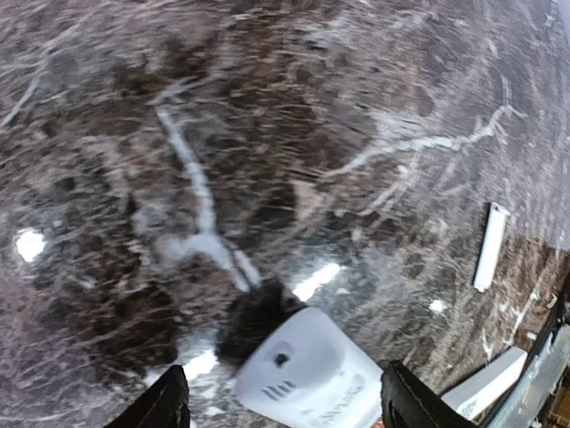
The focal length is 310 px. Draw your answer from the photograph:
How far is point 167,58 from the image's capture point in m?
0.09

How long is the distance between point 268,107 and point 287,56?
2.3 cm

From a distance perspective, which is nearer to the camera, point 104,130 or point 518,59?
point 104,130

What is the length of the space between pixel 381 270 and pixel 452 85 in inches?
4.47

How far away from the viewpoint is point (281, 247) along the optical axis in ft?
0.38

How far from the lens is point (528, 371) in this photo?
12.87 inches

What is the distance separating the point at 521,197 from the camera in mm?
214

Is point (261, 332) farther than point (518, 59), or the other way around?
point (518, 59)

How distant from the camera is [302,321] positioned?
10.7cm

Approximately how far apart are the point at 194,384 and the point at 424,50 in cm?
19.2

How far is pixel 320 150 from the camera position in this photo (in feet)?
0.39

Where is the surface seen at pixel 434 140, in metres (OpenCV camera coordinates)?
(0.079, -0.038, 0.149)

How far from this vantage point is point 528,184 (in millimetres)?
220

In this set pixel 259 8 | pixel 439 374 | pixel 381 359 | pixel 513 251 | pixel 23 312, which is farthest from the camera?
pixel 513 251

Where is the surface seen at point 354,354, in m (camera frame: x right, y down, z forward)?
(0.026, 0.052, 0.107)

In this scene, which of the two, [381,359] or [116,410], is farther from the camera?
[381,359]

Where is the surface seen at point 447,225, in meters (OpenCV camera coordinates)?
(0.093, 0.006, 0.162)

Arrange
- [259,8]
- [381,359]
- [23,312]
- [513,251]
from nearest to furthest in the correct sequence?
1. [23,312]
2. [259,8]
3. [381,359]
4. [513,251]

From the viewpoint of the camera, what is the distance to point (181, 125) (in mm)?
94

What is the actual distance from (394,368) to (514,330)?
27.6cm

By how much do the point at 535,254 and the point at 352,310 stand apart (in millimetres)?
259

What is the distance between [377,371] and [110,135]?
0.430ft

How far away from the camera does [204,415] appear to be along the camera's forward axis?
109 millimetres
